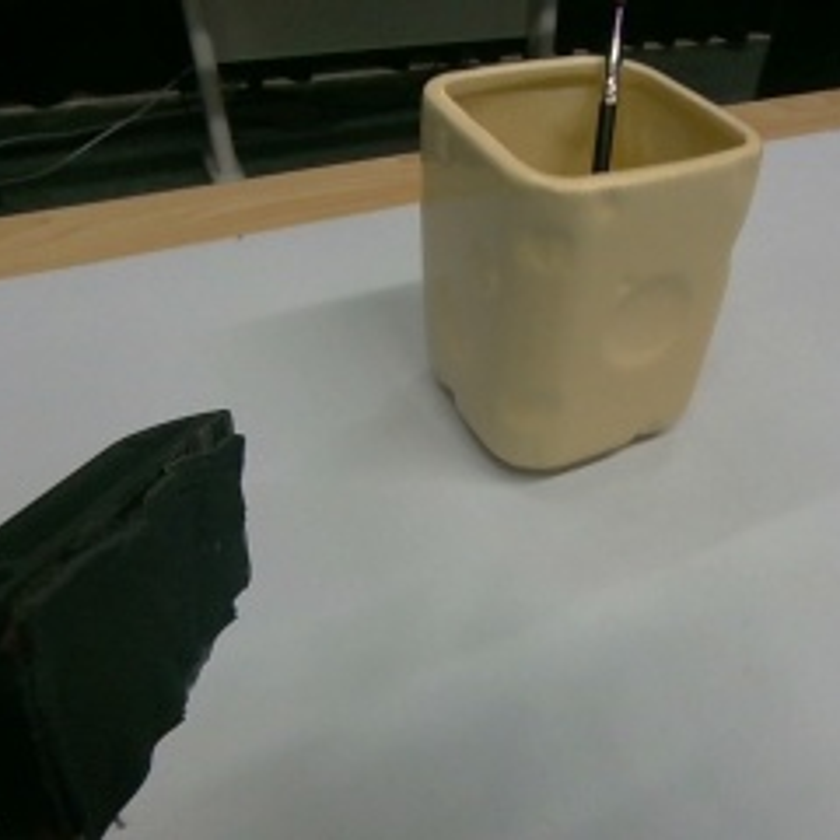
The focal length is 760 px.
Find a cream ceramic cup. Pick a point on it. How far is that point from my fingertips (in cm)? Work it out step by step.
Where the fingertips would meet: pixel (596, 471), depth ≈ 11.4 cm
Cream ceramic cup: pixel (575, 257), depth ≈ 20.0 cm
Ahead = object depth - fingertip depth = 20.0 - 11.4 = 8.6 cm
Right of the fingertips ≈ 0.2 cm
Down from the fingertips ≈ -5.0 cm
Distance = sqrt(ahead^2 + right^2 + down^2) = sqrt(8.6^2 + 0.2^2 + (-5.0)^2) = 9.9 cm
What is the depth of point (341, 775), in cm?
18.9
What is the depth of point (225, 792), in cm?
18.4
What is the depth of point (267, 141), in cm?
179.1
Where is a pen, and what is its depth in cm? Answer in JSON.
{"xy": [617, 47], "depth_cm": 25.4}
